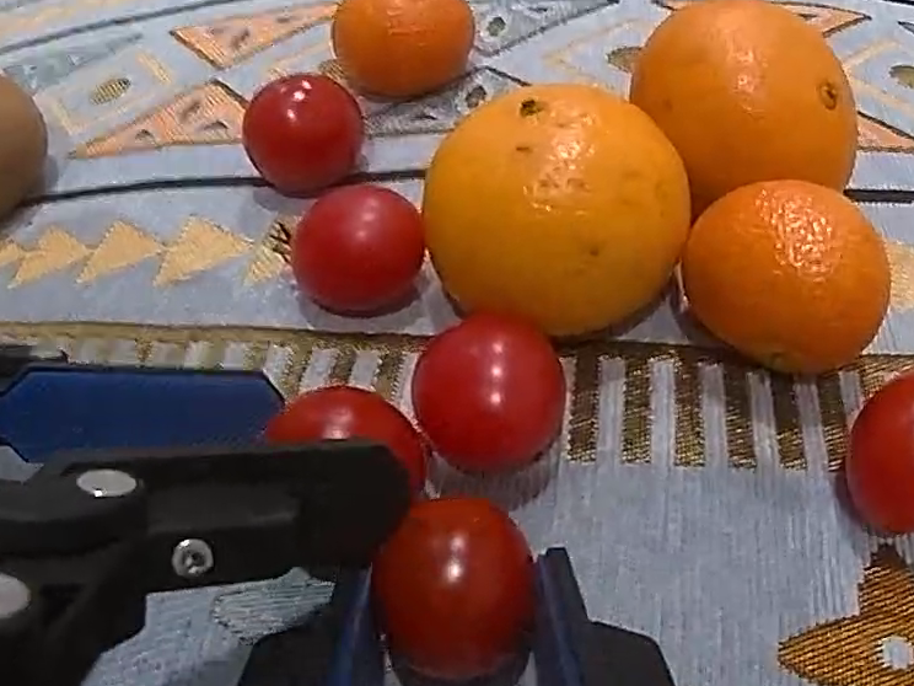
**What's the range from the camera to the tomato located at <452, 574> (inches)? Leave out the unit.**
4.2

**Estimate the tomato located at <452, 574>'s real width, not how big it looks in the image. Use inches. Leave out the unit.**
0.9

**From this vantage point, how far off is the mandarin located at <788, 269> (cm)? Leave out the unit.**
12.8

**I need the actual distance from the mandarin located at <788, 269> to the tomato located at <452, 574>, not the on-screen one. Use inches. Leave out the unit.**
3.2

